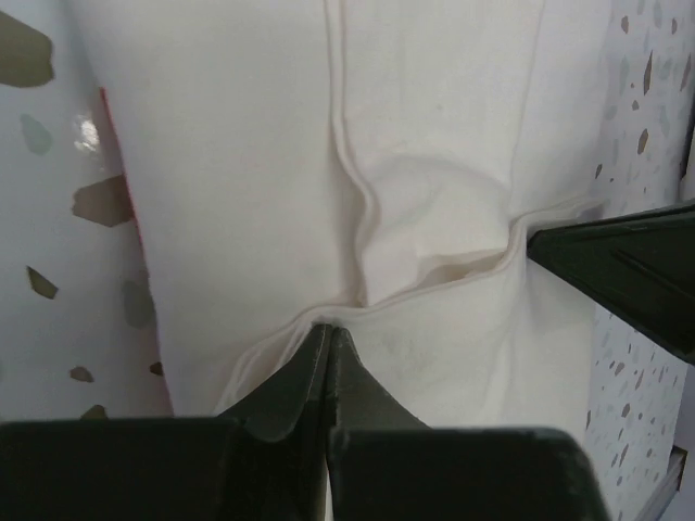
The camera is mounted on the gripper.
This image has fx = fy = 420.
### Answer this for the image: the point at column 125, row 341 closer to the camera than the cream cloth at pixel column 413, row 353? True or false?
True.

